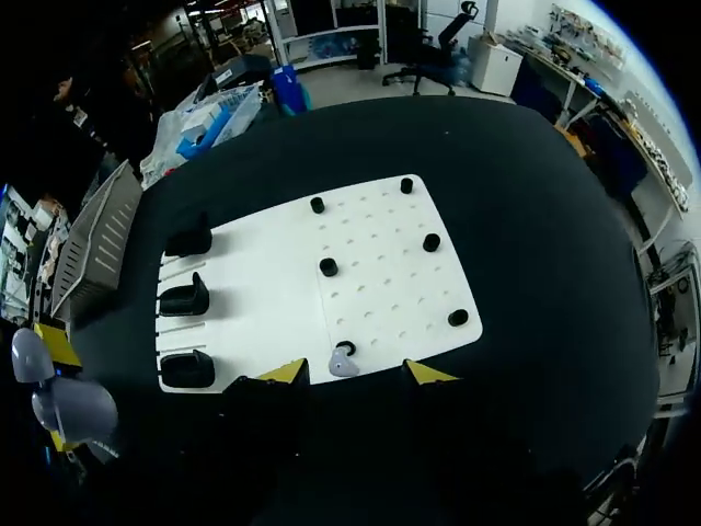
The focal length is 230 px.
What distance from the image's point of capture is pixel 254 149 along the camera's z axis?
25.9 cm

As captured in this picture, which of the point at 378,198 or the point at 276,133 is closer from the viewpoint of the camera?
the point at 378,198

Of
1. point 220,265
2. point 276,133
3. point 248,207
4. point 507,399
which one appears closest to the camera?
point 507,399

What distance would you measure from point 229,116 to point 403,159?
590 millimetres

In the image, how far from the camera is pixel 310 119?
10.69 inches

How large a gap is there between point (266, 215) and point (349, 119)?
0.598ft

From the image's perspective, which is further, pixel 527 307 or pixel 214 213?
pixel 214 213

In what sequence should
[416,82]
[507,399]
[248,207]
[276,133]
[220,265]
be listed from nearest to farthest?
[507,399]
[220,265]
[248,207]
[276,133]
[416,82]

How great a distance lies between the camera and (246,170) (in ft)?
0.799

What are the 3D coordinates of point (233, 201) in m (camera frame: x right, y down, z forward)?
(-0.137, -0.084, 0.226)

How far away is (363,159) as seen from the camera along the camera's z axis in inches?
8.98

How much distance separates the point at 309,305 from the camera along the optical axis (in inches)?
6.60

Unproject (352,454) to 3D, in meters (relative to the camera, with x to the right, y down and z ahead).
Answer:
(-0.002, 0.131, 0.132)

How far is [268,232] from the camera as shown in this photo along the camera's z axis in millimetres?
193

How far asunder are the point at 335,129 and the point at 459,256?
0.219m

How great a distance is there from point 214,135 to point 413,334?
2.162 feet

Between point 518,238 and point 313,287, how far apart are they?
19.2 centimetres

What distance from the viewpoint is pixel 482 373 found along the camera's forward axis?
0.143m

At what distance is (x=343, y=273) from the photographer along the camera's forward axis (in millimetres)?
174

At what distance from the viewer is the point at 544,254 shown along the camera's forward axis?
170mm

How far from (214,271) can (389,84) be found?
240.7 centimetres

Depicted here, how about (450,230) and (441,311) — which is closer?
(441,311)

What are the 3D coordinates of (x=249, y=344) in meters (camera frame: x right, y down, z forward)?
(-0.083, 0.054, 0.161)
